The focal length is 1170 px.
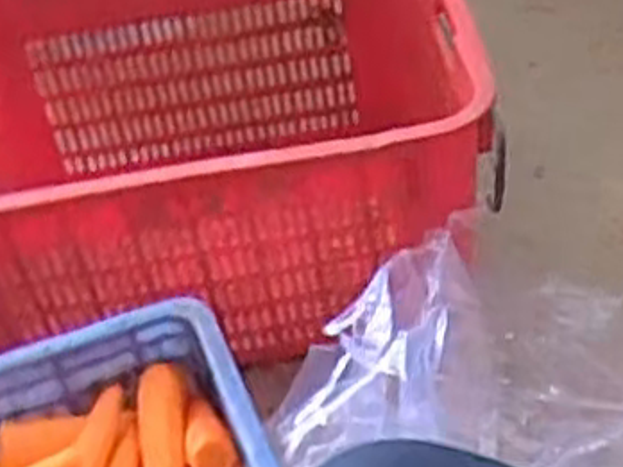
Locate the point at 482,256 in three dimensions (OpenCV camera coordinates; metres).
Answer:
(0.170, 0.023, 1.151)

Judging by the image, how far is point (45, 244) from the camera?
3.685ft

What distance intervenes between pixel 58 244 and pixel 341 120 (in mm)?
586

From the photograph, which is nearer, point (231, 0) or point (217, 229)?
point (217, 229)

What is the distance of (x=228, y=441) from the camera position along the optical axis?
91.2cm

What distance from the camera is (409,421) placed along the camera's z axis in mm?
807

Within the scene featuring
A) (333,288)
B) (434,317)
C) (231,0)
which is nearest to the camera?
(434,317)

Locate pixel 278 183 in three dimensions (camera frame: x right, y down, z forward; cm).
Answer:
(-3.0, -4.7, 109.2)

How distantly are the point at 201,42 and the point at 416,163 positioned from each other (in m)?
0.55

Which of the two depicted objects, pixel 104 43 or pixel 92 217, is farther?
pixel 104 43

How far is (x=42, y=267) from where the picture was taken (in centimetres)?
114.3

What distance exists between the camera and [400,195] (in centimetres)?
112.0

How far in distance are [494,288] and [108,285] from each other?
380 mm

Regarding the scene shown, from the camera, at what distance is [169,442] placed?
92.4cm

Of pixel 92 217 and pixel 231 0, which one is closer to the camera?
pixel 92 217

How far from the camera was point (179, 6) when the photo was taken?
1.51 meters

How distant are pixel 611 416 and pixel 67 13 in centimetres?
85.7

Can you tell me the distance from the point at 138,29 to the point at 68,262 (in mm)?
482

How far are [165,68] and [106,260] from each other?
0.48 meters

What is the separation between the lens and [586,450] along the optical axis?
3.280ft

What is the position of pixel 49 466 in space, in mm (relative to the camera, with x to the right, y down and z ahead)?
(-194, 174, 896)

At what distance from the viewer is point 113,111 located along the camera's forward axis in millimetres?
1579

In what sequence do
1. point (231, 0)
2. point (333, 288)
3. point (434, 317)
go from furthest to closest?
point (231, 0)
point (333, 288)
point (434, 317)
